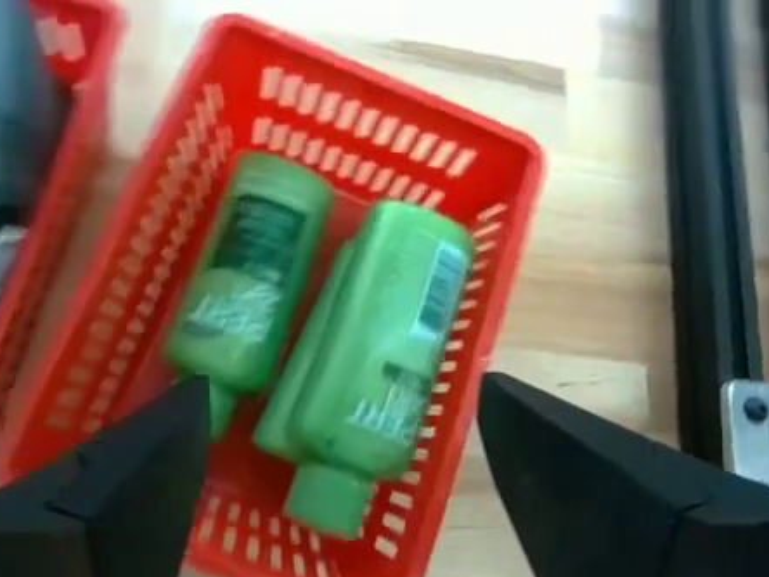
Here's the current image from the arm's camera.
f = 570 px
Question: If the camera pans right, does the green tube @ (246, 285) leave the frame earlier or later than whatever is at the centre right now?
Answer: Earlier

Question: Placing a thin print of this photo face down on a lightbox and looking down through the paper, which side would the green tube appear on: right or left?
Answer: Right

